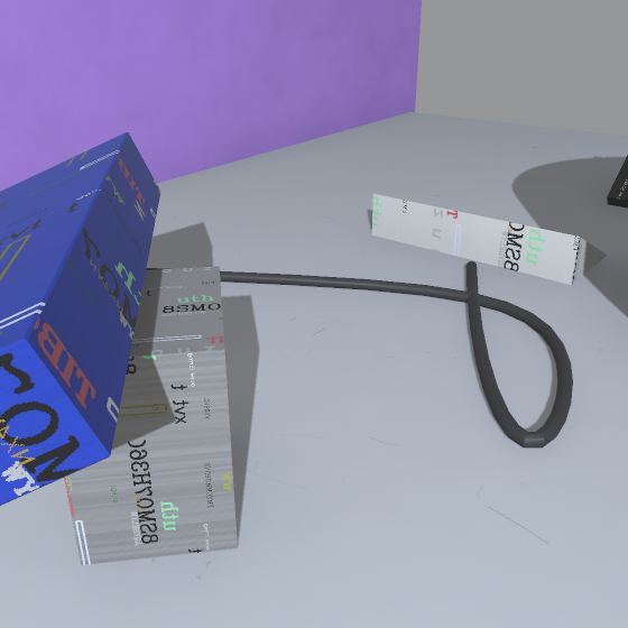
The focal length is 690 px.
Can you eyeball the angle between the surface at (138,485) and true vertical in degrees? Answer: 0 degrees
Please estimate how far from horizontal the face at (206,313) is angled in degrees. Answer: 0 degrees
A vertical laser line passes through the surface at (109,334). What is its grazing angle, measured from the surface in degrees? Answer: 23 degrees
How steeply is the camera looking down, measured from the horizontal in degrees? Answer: 26 degrees
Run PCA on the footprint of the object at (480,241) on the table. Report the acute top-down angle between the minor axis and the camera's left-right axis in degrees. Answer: 51 degrees
